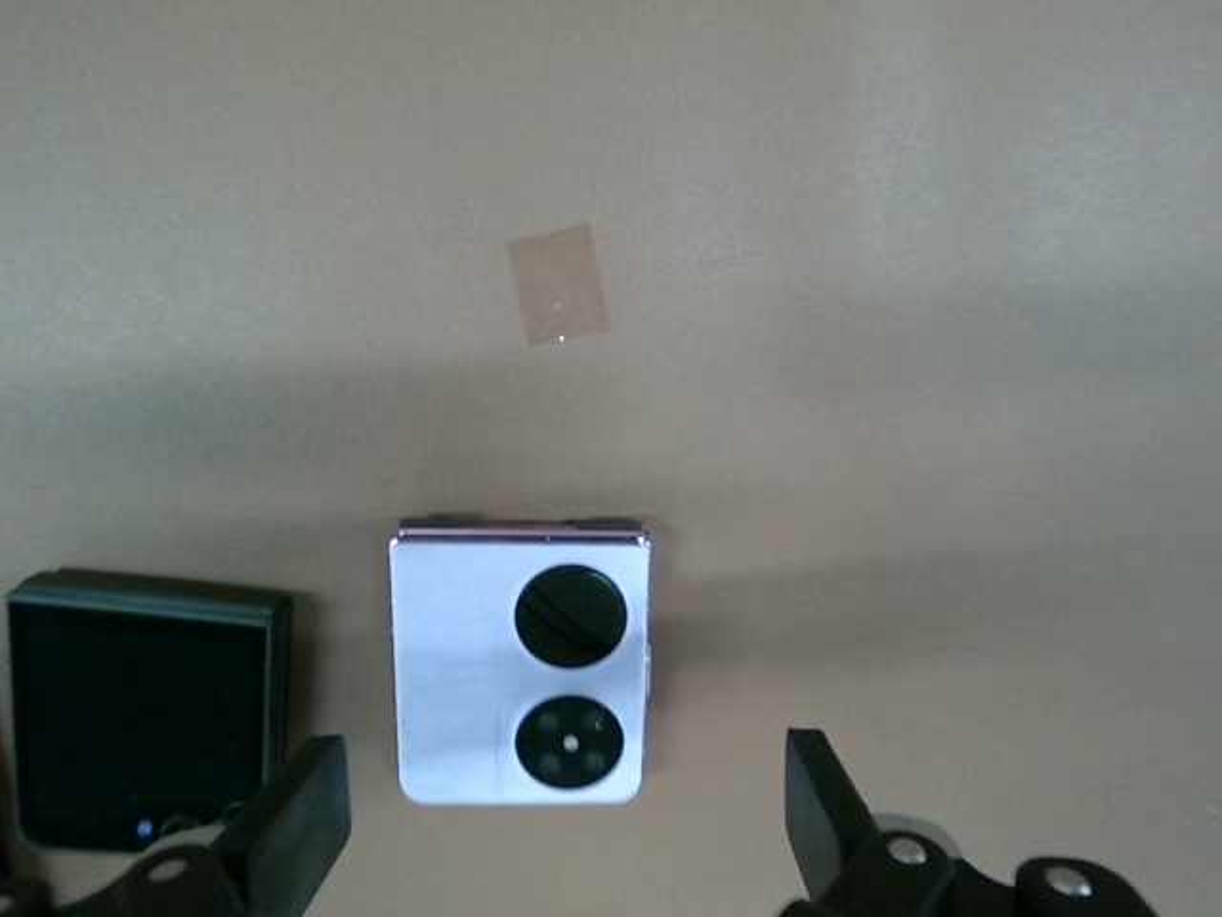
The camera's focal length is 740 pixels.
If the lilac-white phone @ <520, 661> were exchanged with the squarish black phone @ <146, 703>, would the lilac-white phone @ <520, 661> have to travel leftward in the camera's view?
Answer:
yes
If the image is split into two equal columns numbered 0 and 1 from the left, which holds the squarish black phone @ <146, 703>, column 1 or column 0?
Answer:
column 0
